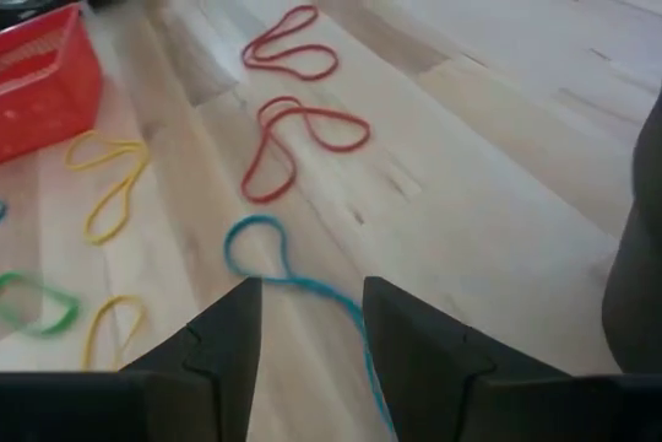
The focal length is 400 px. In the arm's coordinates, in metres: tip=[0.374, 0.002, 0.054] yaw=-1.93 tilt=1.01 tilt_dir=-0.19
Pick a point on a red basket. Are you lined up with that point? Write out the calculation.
Red basket: pixel (3, 97)
Going straight down, the gripper lands at: (347, 368)
Gap right in the image ≈ -0.219 m
Gap up in the image ≈ 0.189 m
Image right, in the arm's axes = (cos(yaw), sin(yaw)) = (cos(-1.93), sin(-1.93)) = (-0.352, -0.936)
Image up, in the arm's axes = (-sin(yaw), cos(yaw)) = (0.936, -0.352)
Move = gap right × image right + gap up × image up = -0.219 × (-0.352, -0.936) + 0.189 × (0.936, -0.352) = (0.254, 0.138) m
Goal = tip + move = (0.374, 0.002) + (0.254, 0.138) = (0.628, 0.140) m
Distance to move = √(0.254² + 0.138²) = 0.289 m
Lined up (within 0.02 m)? 0.289 ≥ 0.02, so no
